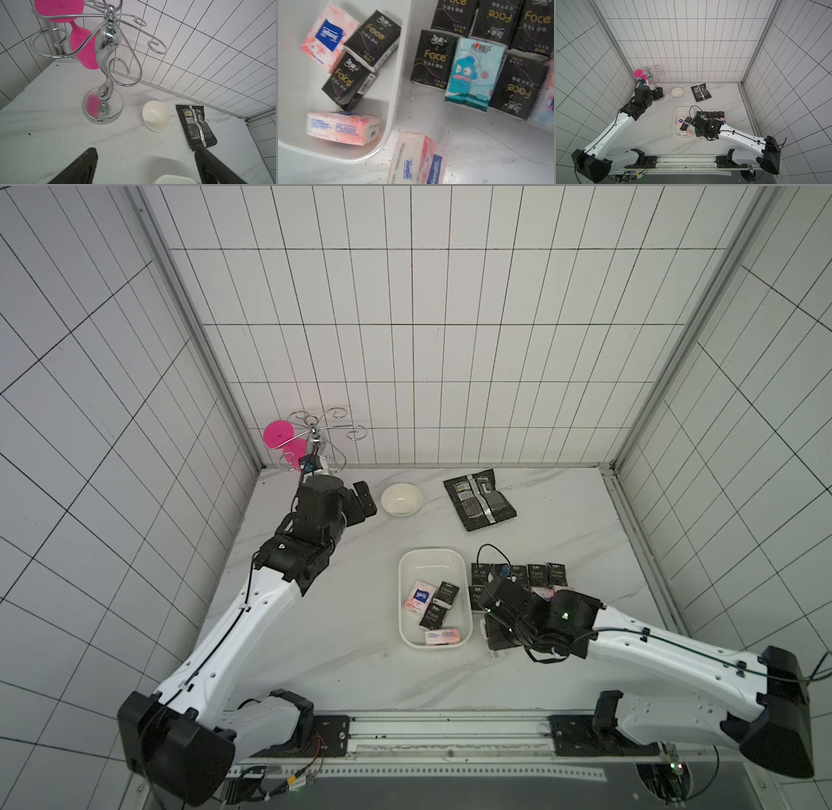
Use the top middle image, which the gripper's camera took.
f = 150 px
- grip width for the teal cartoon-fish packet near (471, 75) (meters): 0.053
